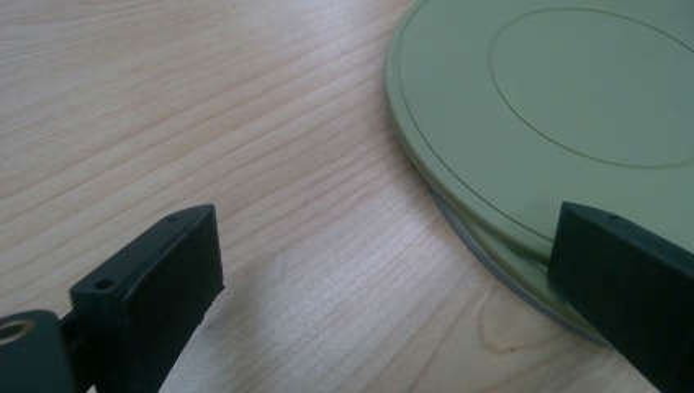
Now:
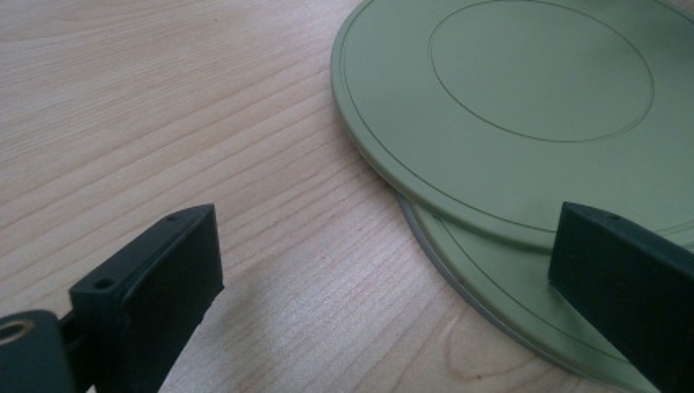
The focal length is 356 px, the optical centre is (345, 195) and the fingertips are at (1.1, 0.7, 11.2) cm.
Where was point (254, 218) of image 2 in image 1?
[284, 198]
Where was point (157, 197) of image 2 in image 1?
[186, 177]
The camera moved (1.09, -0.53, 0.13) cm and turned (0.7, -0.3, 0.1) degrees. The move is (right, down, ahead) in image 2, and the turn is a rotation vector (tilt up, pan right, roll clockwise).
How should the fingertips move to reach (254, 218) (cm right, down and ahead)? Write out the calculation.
Match in image 1: (284, 198)
Lens distortion: small
With the camera's turn undone = (284, 198) rotated by (-0.7, 0.3, -0.1) degrees = (286, 202)
Disparity in x = 286 - 254 = 32 px
Pixels from centre = 286 - 345 = -59 px
Depth = (focal length * move right - pixels from centre * move ahead) / disparity = (356 * 1.09 - (-59) * 0.13) / 32 = (388.04 - (-7.67)) / 32 = 395.71 / 32 = 12.4 cm
Right of the camera = (x - centre x) * depth / focal length = (254 - 345) * 12.4 / 356 = -3.2 cm
Down from the camera = (y - centre y) * depth / focal length = (218 - 195) * 12.4 / 356 = 0.8 cm
From the fingertips = (right, down, depth) - fingertips = (-3.2, 0.8, 12.4) - (1.1, 0.7, 11.2) = (-4.3, 0.1, 1.2) cm
Would the fingertips close on that exact spot? maybe
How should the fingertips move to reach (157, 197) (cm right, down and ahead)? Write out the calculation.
Match in image 1: (186, 177)
Lens distortion: small
With the camera's turn undone = (186, 177) rotated by (-0.7, 0.3, -0.1) degrees = (188, 182)
Disparity in x = 188 - 157 = 31 px
Pixels from centre = 188 - 345 = -157 px
Depth = (focal length * move right - pixels from centre * move ahead) / disparity = (356 * 1.09 - (-157) * 0.13) / 31 = (388.04 - (-20.41)) / 31 = 408.45 / 31 = 13.2 cm
Right of the camera = (x - centre x) * depth / focal length = (157 - 345) * 13.2 / 356 = -7.0 cm
Down from the camera = (y - centre y) * depth / focal length = (197 - 195) * 13.2 / 356 = 0.1 cm
From the fingertips = (right, down, depth) - fingertips = (-7.0, 0.1, 13.2) - (1.1, 0.7, 11.2) = (-8.1, -0.6, 2.0) cm
Would the fingertips close on that exact spot? no
